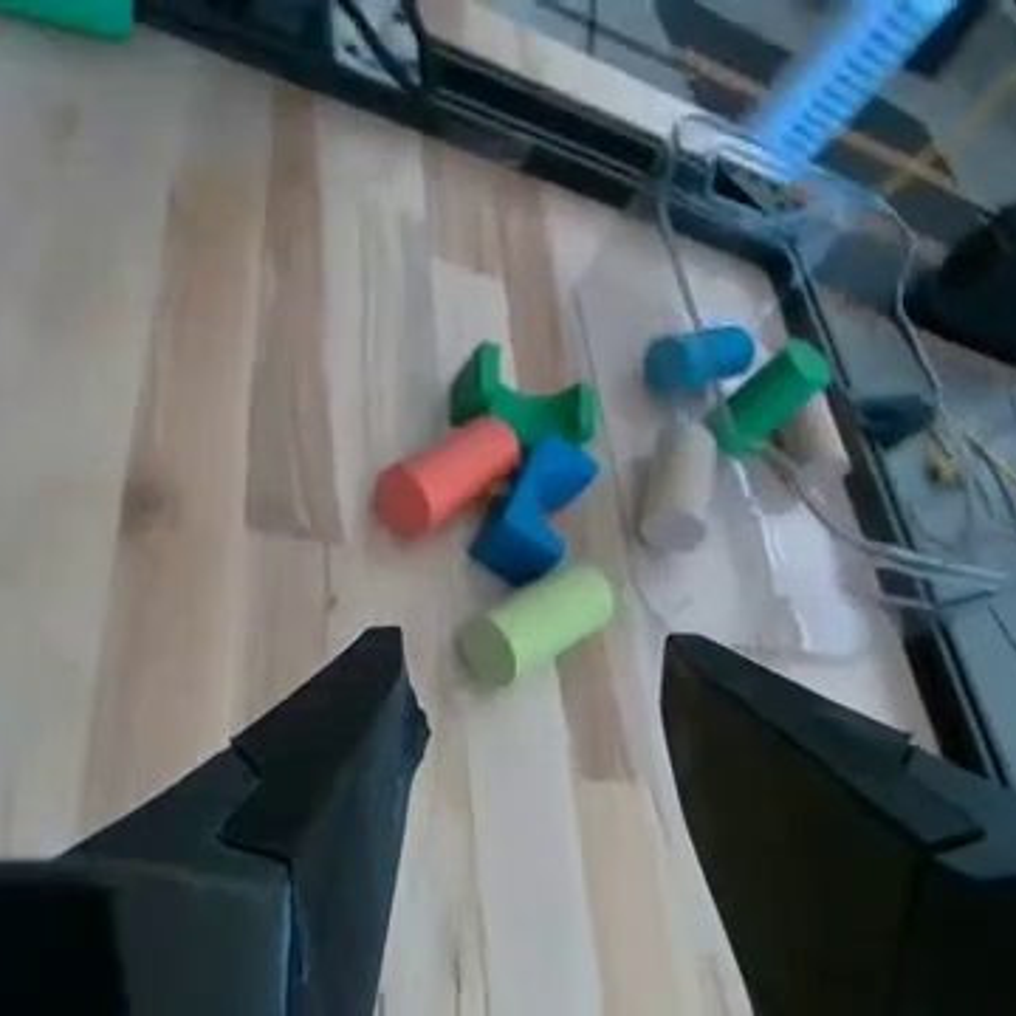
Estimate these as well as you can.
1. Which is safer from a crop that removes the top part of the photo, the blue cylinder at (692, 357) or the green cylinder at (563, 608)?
the green cylinder
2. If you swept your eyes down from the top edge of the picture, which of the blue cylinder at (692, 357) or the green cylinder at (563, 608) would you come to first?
the blue cylinder
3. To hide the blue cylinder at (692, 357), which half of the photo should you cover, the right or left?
right
